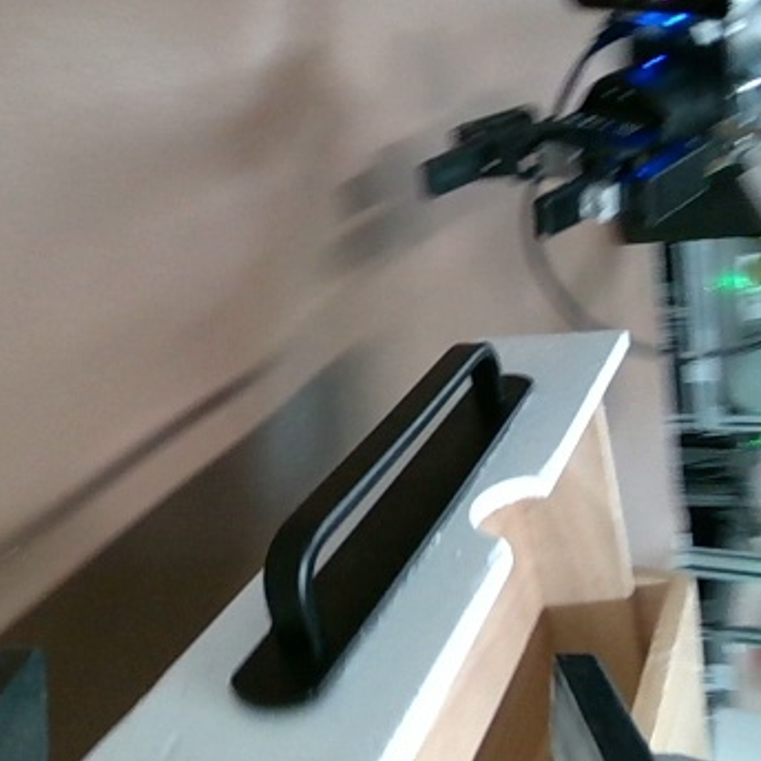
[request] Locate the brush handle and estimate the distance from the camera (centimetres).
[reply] I can't spot any brush handle.
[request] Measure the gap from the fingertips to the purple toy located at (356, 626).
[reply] I can't answer that: there isn't a purple toy in the photo.
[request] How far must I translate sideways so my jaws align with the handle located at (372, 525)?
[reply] 1.6 cm right.
